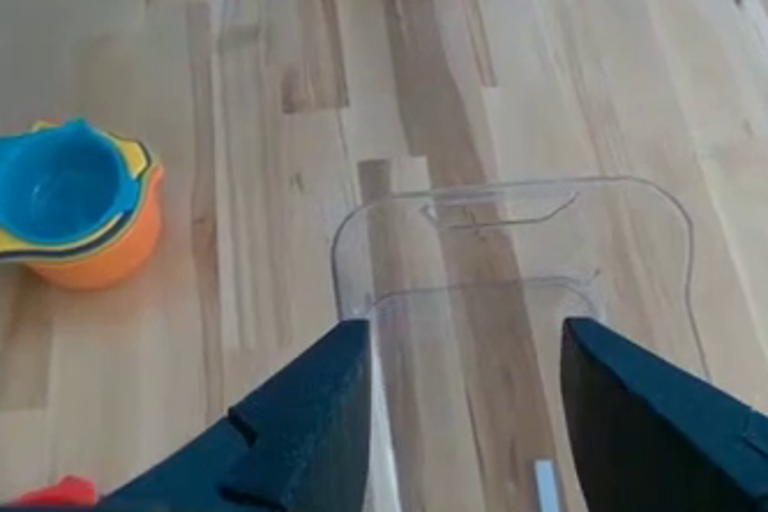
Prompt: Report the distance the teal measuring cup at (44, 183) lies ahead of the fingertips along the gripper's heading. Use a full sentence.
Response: To be level with the teal measuring cup at (44, 183), the gripper must still advance 0.284 meters.

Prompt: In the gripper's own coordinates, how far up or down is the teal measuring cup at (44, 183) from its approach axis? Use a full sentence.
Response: The gripper's vertical error to the teal measuring cup at (44, 183), expressed in its own frame, is 0.065 meters down.

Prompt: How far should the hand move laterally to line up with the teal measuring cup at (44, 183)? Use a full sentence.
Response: The off-center distance of the teal measuring cup at (44, 183) from the gripper centerline is 0.203 meters left.

